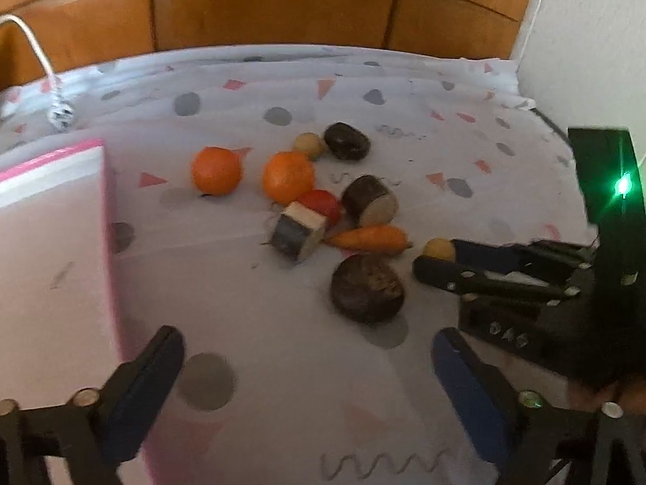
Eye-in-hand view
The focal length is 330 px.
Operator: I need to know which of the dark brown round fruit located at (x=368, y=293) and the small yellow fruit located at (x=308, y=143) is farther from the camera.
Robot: It would be the small yellow fruit.
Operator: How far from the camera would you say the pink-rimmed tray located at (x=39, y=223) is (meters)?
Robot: Its depth is about 0.194 meters.
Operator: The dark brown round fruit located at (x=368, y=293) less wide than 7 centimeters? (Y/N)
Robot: Y
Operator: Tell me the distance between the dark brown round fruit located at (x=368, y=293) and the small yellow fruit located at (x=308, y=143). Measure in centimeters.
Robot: Looks like 15.8 centimeters.
